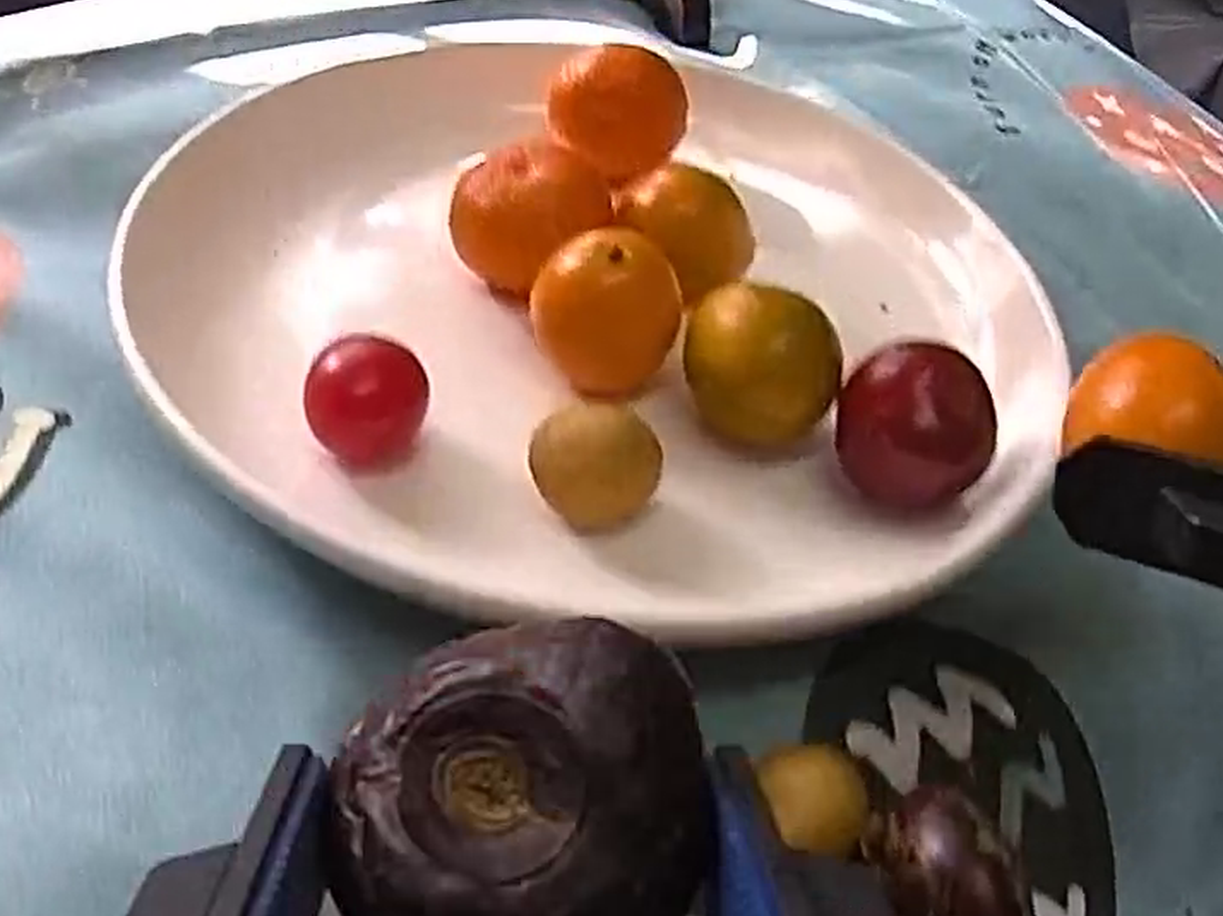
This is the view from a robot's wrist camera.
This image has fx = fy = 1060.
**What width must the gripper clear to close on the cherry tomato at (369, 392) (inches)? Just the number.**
1.1

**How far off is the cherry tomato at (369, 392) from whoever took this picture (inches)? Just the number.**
9.0

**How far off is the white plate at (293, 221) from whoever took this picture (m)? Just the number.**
0.302

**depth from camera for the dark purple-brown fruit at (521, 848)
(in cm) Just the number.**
10.1

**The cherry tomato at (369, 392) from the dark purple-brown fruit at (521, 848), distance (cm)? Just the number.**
14.2

